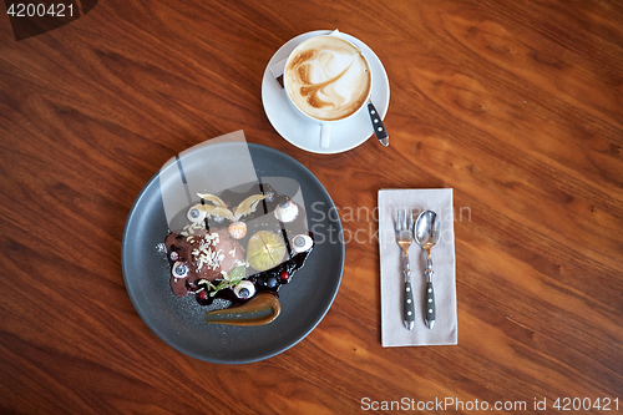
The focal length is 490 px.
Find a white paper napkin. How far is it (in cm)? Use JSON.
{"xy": [418, 267], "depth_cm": 63.6}
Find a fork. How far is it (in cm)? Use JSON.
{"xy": [406, 266], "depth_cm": 63.2}
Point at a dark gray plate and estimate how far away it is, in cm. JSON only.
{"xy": [191, 315], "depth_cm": 61.1}
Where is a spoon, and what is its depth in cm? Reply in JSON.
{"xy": [426, 243], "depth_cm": 63.3}
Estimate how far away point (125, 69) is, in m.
0.65
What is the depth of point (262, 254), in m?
0.61
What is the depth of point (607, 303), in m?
0.65
